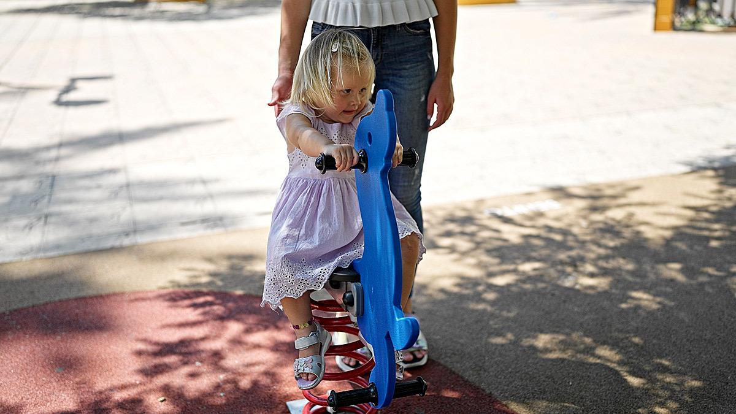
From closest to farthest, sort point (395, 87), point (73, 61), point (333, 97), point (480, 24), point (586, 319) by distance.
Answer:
point (333, 97) < point (395, 87) < point (586, 319) < point (73, 61) < point (480, 24)

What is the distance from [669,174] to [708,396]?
3229 millimetres

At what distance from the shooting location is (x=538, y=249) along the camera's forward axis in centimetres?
460

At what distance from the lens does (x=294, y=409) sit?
9.79ft

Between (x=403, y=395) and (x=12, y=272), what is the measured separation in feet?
9.71

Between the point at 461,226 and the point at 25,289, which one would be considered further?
the point at 461,226

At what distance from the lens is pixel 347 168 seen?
7.52ft

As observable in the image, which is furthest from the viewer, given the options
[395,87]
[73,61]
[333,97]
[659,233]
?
[73,61]

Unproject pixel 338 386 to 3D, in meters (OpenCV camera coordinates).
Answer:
(-0.12, 0.75, 3.19)

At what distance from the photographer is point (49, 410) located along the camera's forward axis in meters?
2.97

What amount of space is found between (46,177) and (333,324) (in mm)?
4134

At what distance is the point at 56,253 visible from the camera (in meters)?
4.62

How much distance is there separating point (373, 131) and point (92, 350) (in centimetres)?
196

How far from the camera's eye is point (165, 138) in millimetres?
7195

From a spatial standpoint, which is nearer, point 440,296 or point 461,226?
point 440,296

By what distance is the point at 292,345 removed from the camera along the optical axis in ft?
11.6

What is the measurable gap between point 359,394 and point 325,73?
3.41 ft

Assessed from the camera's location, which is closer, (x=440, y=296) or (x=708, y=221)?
(x=440, y=296)

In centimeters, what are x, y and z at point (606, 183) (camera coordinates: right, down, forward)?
(182, -18, 579)

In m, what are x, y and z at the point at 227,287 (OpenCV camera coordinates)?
(-0.77, 0.44, 4.17)

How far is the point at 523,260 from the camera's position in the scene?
14.6 ft

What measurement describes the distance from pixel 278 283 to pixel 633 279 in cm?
237

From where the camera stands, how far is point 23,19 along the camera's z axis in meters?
18.3
